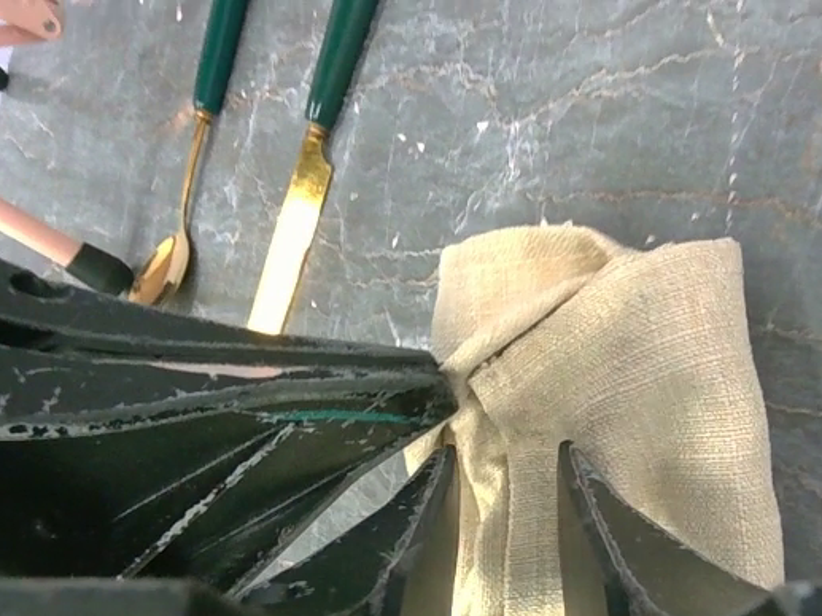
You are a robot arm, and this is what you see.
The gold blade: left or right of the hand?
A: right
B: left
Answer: B: left
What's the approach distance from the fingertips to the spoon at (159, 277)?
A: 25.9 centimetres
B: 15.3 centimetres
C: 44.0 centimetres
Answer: B: 15.3 centimetres
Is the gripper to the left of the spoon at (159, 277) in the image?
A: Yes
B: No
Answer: B: No
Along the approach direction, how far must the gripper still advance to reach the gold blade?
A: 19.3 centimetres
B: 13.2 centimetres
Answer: B: 13.2 centimetres
